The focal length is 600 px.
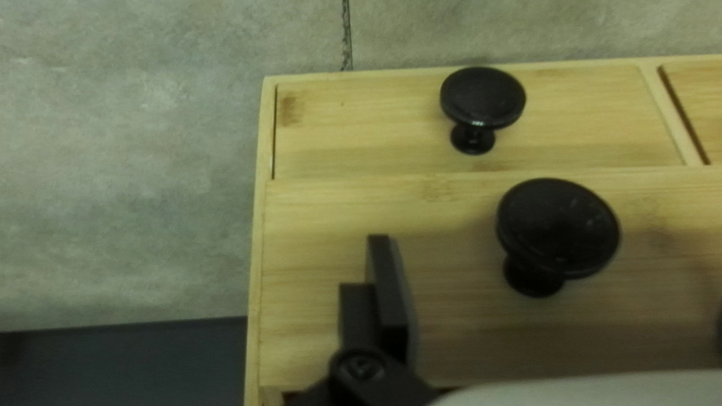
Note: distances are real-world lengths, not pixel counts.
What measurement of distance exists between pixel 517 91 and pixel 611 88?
0.060 meters

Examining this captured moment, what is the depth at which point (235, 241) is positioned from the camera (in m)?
0.374

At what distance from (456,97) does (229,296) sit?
269mm

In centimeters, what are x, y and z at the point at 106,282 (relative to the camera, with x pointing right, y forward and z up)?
(-17.9, 40.7, -5.6)

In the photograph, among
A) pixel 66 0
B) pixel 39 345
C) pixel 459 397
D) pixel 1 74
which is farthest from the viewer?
pixel 39 345

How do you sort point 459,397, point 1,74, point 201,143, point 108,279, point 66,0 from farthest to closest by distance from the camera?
point 108,279, point 201,143, point 1,74, point 66,0, point 459,397

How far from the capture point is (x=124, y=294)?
1.384 feet

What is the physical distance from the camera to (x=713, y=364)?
160 mm

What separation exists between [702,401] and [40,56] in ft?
0.878

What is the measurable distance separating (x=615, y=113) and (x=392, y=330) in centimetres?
17.9

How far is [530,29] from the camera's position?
261mm

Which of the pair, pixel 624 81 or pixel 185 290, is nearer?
pixel 624 81

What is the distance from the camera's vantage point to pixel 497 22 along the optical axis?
25.7cm

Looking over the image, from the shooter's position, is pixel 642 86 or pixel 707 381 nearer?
pixel 707 381

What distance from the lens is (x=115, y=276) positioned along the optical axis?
40.2cm

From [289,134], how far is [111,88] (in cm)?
9.3

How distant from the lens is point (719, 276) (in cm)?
17.3

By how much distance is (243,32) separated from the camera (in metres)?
0.251

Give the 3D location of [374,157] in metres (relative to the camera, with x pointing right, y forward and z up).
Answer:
(0.005, 0.234, 0.018)

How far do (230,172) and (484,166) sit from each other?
14.8 cm

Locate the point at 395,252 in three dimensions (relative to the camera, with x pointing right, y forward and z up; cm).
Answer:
(0.8, 13.5, -1.1)

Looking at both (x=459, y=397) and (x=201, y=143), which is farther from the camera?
(x=201, y=143)

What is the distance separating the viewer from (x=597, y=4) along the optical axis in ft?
0.832
